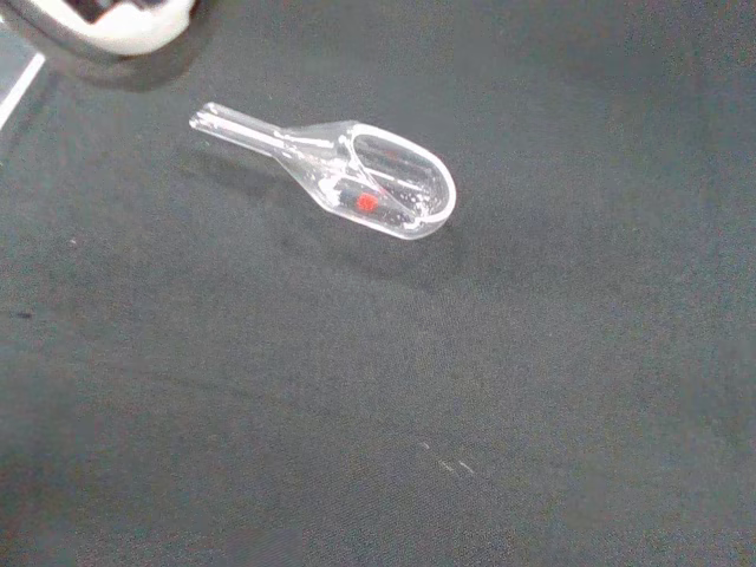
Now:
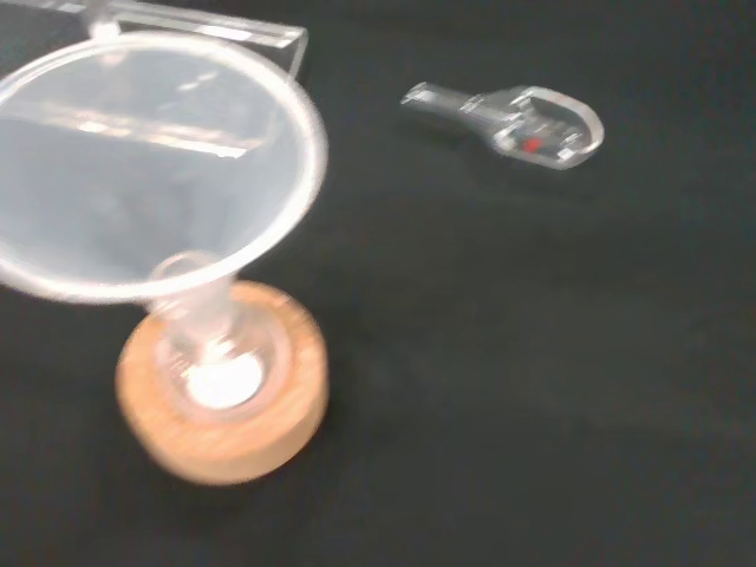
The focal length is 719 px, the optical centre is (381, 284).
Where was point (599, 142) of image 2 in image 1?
[450, 209]
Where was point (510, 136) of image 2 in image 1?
[336, 187]
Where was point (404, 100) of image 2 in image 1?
[194, 122]
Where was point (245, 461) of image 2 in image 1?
out of view
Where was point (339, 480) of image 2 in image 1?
out of view
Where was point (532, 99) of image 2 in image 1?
[366, 140]
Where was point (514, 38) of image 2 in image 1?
[366, 54]
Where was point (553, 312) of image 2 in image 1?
[356, 458]
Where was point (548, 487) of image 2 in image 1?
out of view
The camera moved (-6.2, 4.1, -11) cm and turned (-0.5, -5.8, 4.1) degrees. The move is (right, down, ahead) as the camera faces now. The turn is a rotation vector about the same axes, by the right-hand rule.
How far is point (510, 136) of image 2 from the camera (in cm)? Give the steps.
Same point in image 1: (336, 187)
Lens distortion: small
Without the rotation = (336, 187) rotated by (0.5, 5.8, -4.1) degrees = (402, 182)
Parallax in x = 402 - 510 = -108 px
Pixels from centre = 402 - 381 = 21 px
Depth = (focal length * move right - pixels from centre * move ahead) / parallax = (719 * (-6.2) - 21 * (-11)) / (-108) = (-4457.8 - (-231)) / (-108) = -4226.8 / (-108) = 39.1 cm
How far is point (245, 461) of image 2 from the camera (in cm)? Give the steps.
Same point in image 1: out of view, so can't triangulate
Depth by eye ≈ 27.8 cm
